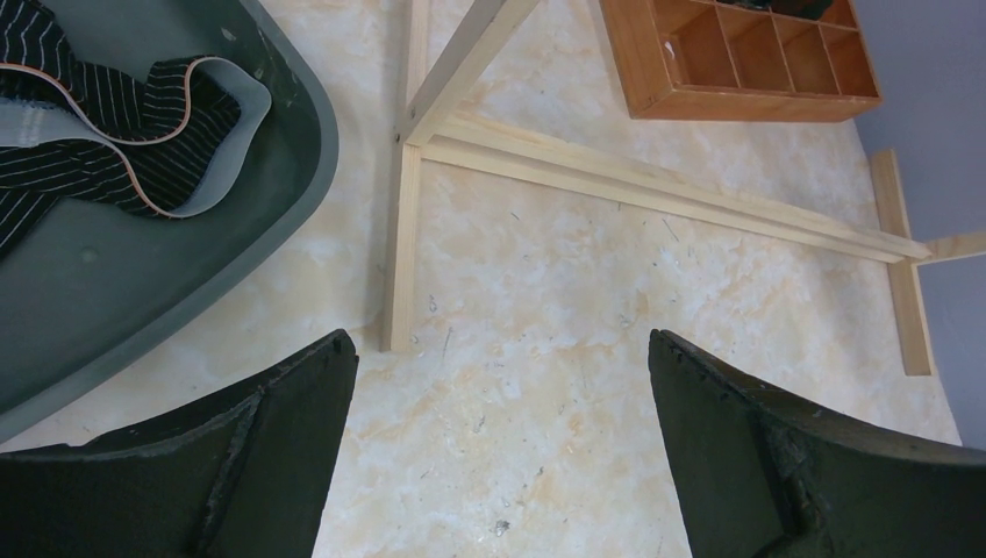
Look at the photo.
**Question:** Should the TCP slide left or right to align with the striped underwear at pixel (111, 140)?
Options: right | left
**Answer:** left

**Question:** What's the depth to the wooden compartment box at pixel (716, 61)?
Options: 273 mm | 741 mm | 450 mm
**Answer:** 450 mm

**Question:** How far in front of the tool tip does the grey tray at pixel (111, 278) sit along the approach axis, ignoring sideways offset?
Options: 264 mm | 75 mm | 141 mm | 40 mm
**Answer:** 75 mm

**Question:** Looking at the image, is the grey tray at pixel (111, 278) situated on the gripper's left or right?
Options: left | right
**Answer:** left

